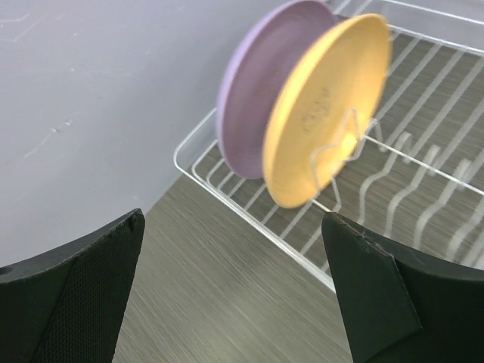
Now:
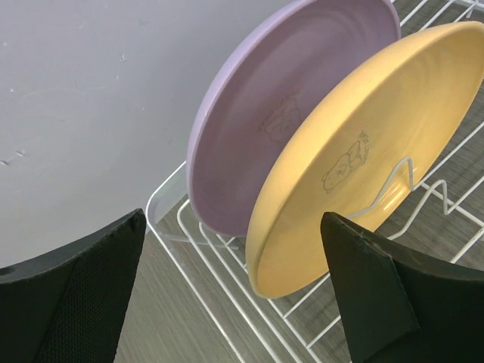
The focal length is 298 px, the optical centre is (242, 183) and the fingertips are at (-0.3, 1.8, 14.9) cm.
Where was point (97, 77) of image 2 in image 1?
[128, 65]
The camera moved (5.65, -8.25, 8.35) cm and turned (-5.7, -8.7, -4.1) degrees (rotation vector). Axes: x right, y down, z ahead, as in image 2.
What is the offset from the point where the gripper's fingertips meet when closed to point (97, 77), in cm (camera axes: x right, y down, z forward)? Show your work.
Match in image 1: (128, 65)
Lens distortion: small
Without the rotation = (128, 65) rotated by (5.7, 8.7, 4.1) degrees = (183, 29)
Disparity in x = 183 − 97 = 86 px
Pixels from centre = 183 − 242 = -59 px
Depth = (focal length × move right − pixels from centre × move ahead) ÷ disparity = (298 × 5.65 − (-59) × 8.35) ÷ 86 = (1683.7 − (-492.65)) ÷ 86 = 2176.35 ÷ 86 = 25.3 cm
Right of the camera ≈ -12.5 cm
Down from the camera ≈ -9.0 cm
From the fingertips = (right, down, depth) − fingertips = (-12.5, -9.0, 25.3) − (-0.3, 1.8, 14.9) = (-12.2, -10.8, 10.4) cm
Between the fingers? no
